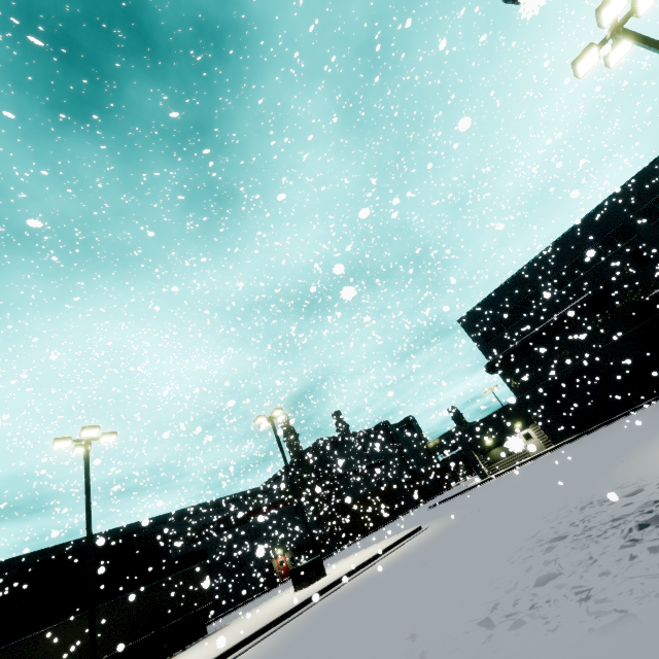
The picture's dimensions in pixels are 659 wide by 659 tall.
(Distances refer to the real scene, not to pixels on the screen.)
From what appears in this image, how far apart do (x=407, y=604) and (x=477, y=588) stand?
185 cm

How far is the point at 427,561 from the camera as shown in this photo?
990 centimetres

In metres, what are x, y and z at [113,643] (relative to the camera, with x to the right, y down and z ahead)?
(-11.71, 17.02, 17.89)

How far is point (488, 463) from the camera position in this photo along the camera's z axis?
3400 cm

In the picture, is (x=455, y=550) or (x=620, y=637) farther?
(x=455, y=550)

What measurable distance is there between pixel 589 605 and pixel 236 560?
43965 millimetres

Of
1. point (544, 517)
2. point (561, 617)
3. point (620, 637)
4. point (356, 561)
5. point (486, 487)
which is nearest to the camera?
point (620, 637)

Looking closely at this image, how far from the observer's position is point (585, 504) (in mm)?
7438

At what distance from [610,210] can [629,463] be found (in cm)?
2887

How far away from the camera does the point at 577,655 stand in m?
2.87

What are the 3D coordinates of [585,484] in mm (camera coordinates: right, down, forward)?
(7311, 4428, 9414)

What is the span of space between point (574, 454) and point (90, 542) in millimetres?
23753

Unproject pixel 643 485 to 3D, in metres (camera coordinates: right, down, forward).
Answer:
(6.32, 3.14, 6.64)

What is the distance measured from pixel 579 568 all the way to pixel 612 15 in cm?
1385

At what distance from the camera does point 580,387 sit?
29.4 metres

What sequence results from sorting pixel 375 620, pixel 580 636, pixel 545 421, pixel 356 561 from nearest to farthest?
pixel 580 636 < pixel 375 620 < pixel 356 561 < pixel 545 421

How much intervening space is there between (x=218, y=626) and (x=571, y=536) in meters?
29.3

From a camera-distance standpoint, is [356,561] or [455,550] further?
[356,561]

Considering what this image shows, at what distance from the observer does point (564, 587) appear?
4.14 metres

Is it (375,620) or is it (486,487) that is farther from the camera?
(486,487)

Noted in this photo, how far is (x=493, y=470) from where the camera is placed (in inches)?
1318

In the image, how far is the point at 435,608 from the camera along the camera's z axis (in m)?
5.78

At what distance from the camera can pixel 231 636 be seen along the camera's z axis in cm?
1305
